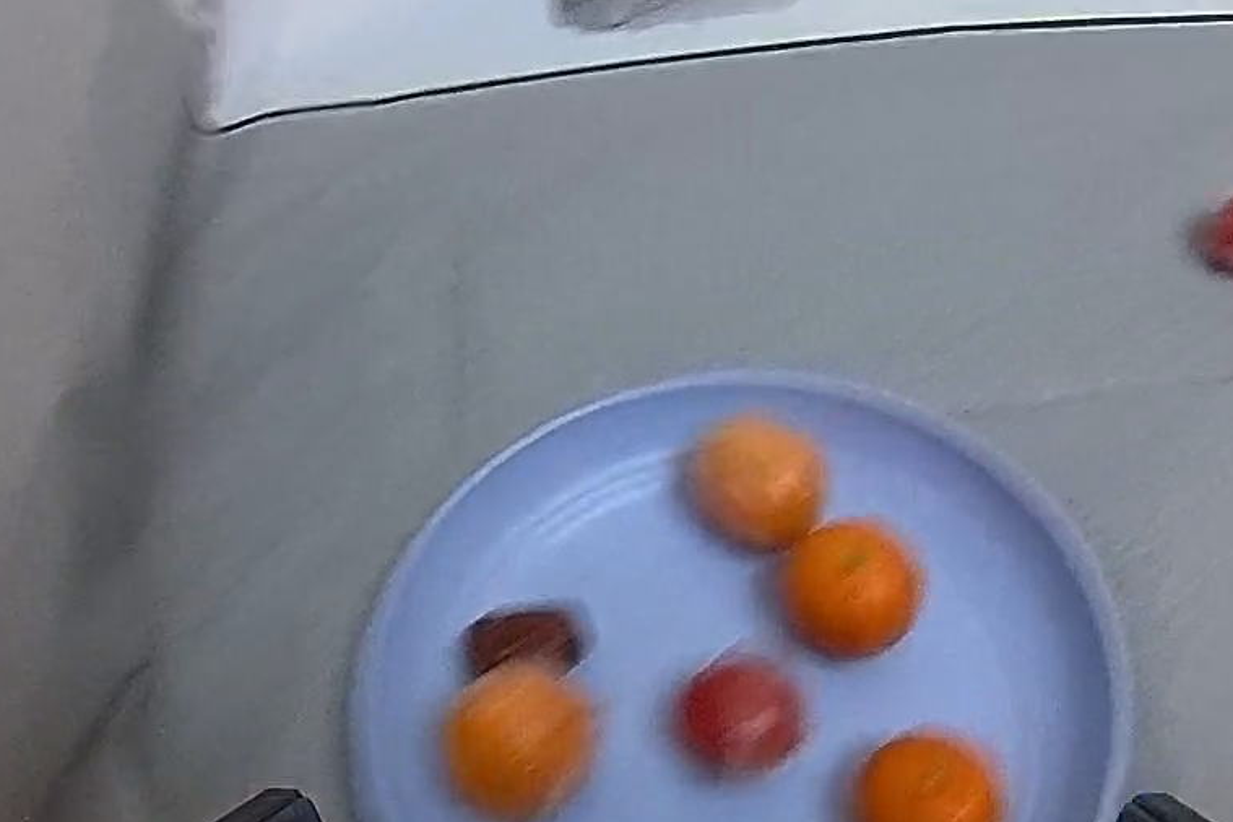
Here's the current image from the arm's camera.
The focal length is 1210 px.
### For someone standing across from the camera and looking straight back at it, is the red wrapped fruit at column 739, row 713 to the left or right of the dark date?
Left

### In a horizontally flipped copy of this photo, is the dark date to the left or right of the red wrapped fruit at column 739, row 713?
Right

